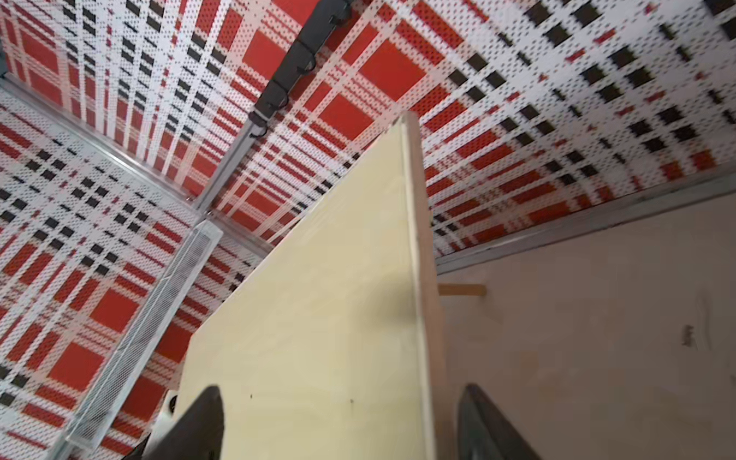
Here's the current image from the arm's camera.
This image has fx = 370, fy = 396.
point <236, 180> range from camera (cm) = 78
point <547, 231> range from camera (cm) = 61
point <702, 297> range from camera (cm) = 41
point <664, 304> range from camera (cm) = 43
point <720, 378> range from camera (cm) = 37
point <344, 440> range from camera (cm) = 14
